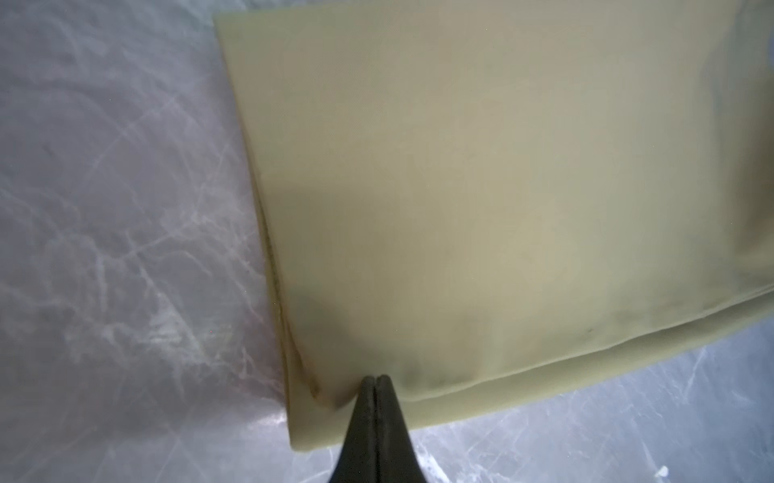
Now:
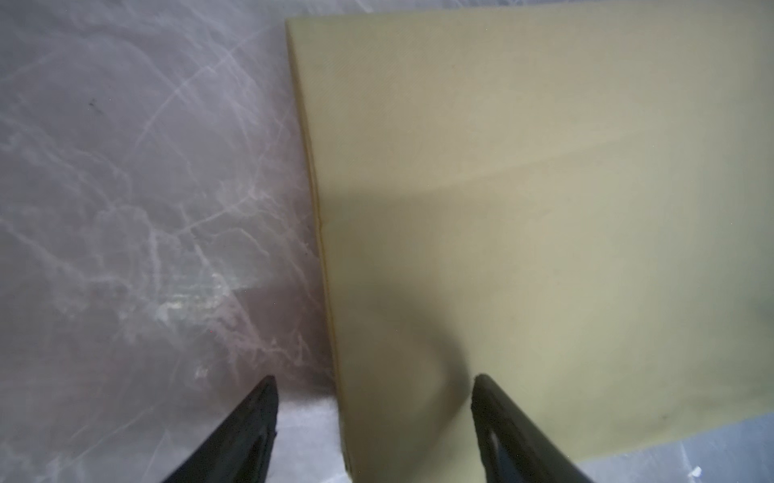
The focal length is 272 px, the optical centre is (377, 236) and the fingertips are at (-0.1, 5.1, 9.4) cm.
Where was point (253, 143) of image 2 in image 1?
[195, 173]
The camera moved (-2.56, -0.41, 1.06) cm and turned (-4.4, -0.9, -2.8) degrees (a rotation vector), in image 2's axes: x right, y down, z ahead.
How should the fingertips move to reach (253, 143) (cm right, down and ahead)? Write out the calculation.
Match in image 1: (195, 173)
Lens distortion: small
Without the rotation = (195, 173) rotated by (4.4, 0.9, 2.8) degrees = (201, 142)
Shift in x = 201 - 253 = -52 px
Pixels from centre = 201 - 377 = -176 px
Depth = (focal length × move right - pixels from centre × move ahead) / shift = (272 × (-2.56) - (-176) × 1.06) / (-52) = (-696.32 - (-186.56)) / (-52) = -509.76 / (-52) = 9.8 cm
Right of the camera ≈ -4.5 cm
Down from the camera ≈ -3.2 cm
From the fingertips = (right, down, depth) - fingertips = (-4.5, -3.2, 9.8) - (-0.1, 5.1, 9.4) = (-4.4, -8.3, 0.4) cm
Between the fingers? no
